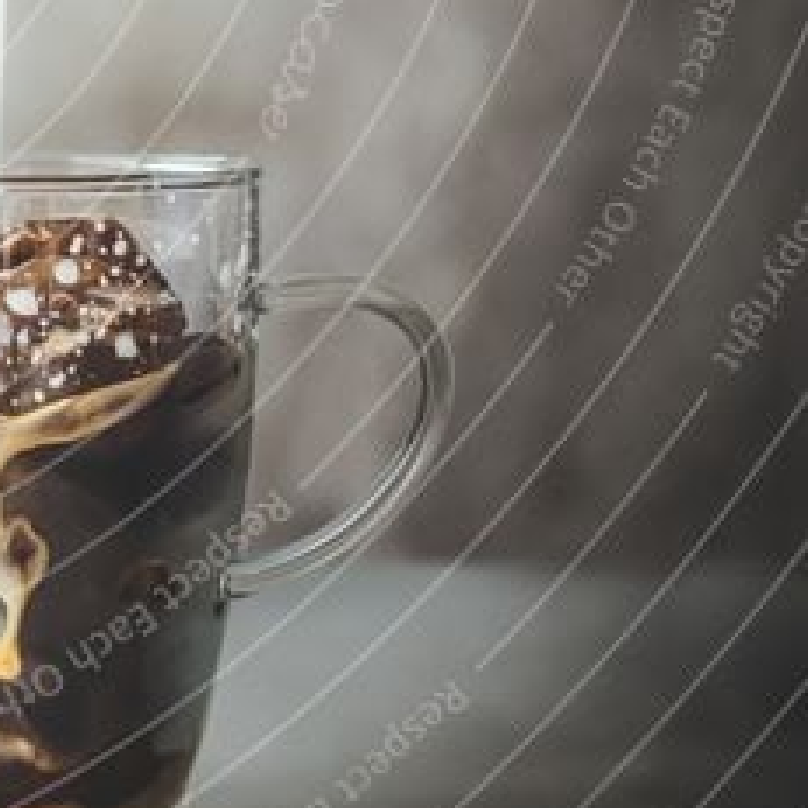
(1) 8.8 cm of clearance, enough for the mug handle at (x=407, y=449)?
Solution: Yes.
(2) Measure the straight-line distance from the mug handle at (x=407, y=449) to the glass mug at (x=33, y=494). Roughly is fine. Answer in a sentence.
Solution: The real-world distance between the mug handle at (x=407, y=449) and the glass mug at (x=33, y=494) is approximately 7 cm.
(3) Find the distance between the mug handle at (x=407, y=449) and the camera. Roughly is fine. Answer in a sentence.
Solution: Along the camera's viewing axis, the mug handle at (x=407, y=449) is 77 cm out.
